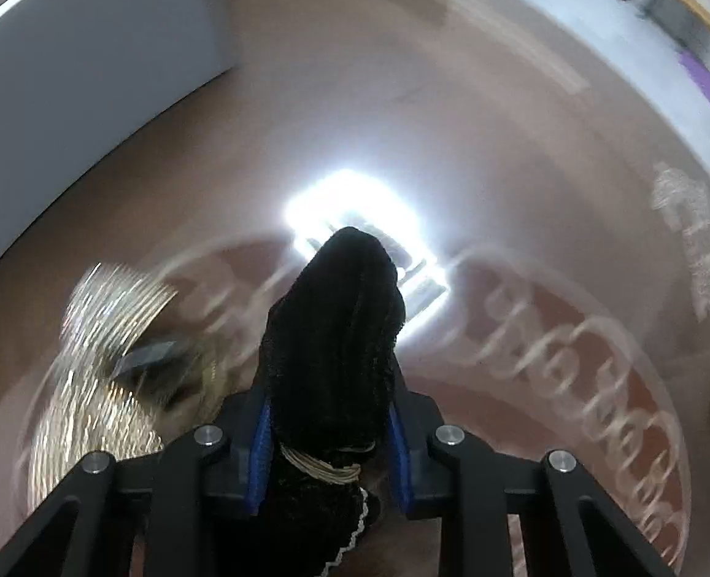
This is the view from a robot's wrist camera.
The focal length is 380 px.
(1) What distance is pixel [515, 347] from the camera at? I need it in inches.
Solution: 5.5
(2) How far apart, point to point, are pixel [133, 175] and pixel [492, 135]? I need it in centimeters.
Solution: 17.9
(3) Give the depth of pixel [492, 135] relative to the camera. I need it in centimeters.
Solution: 17.0
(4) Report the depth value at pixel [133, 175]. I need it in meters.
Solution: 0.154
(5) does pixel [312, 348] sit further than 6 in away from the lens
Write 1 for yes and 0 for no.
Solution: 0
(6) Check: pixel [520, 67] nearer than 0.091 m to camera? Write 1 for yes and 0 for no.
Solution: 0
